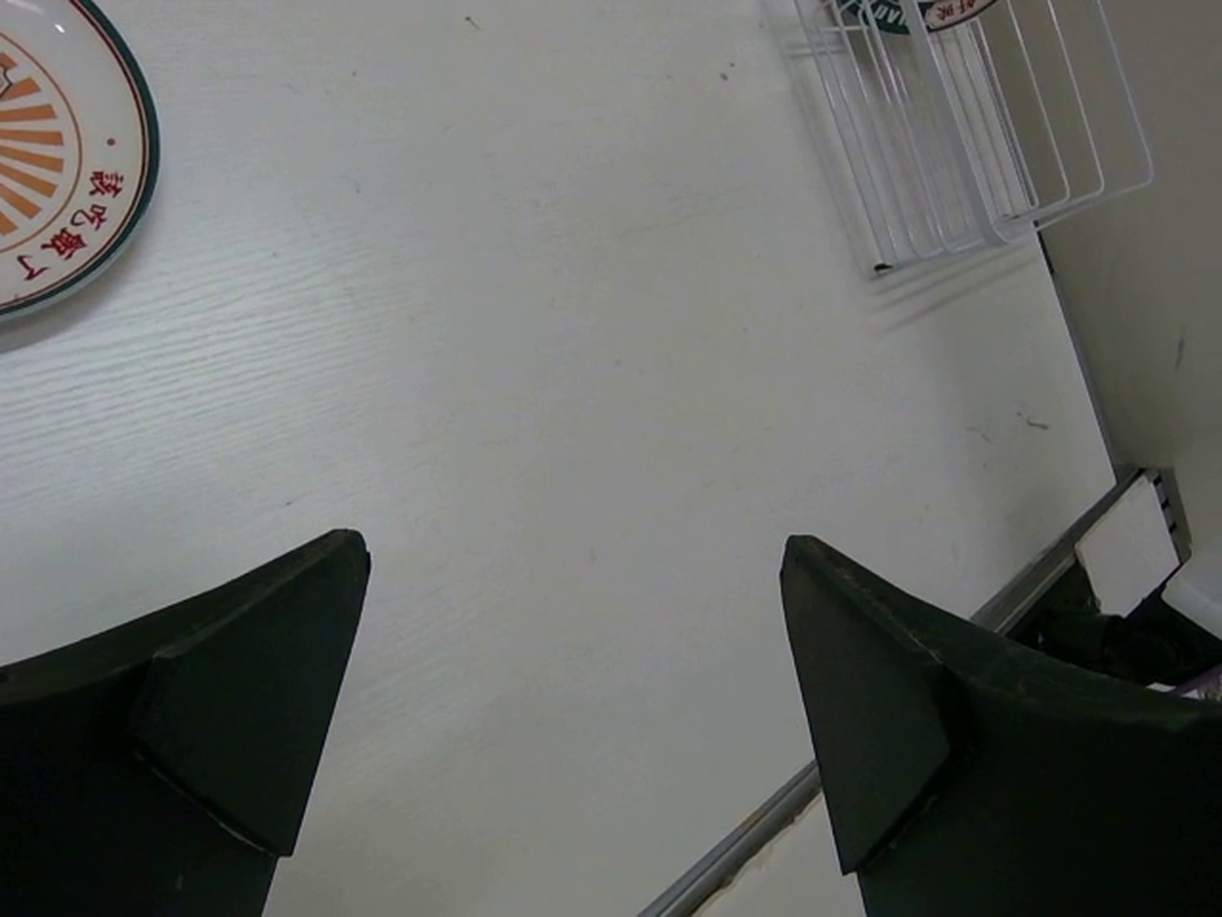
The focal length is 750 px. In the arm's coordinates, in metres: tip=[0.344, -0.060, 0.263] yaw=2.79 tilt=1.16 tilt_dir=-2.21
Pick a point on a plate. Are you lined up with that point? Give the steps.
Plate: at (79, 119)
Where the gripper would land if it went straight down: (306, 584)
Error right in the image ≈ -0.115 m
Error up in the image ≈ 0.202 m
Image right, in the arm's axes = (cos(yaw), sin(yaw)) = (cos(2.79), sin(2.79)) = (-0.939, 0.344)
Image up, in the arm's axes = (-sin(yaw), cos(yaw)) = (-0.344, -0.939)
Move = error right · image right + error up · image up = -0.115 · (-0.939, 0.344) + 0.202 · (-0.344, -0.939) = (0.038, -0.229) m
Goal = tip + move = (0.344, -0.060) + (0.038, -0.229) = (0.382, -0.289) m
Length of the move = √(0.038² + (-0.229)²) = 0.232 m
Lined up (within 0.02 m)? 0.232 ≥ 0.02, so no
